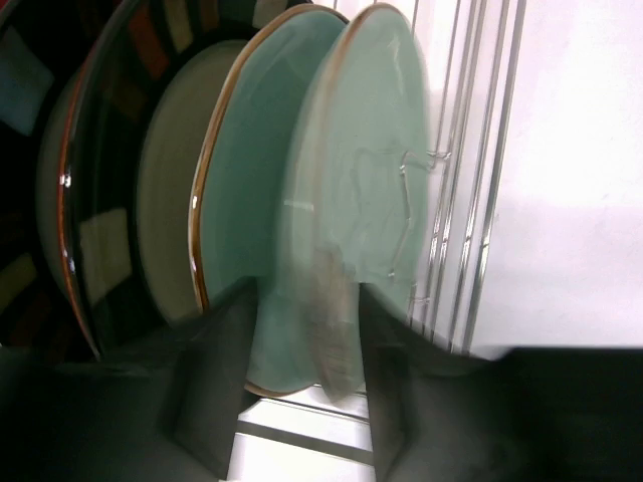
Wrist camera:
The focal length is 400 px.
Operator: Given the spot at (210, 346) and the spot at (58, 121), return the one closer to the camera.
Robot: spot at (210, 346)
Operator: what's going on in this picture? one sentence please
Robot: a dark gripper is reaching in at pale green plates with brown rims, which stand upright in a wire rack beside some darker patterned dishes.
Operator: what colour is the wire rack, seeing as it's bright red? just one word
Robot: silver
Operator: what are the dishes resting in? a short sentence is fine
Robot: they're standing in a metal wire dish rack over a white surface.
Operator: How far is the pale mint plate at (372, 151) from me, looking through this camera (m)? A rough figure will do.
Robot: 0.20
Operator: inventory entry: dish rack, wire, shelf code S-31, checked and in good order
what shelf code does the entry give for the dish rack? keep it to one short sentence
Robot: the shelf code is S-31.
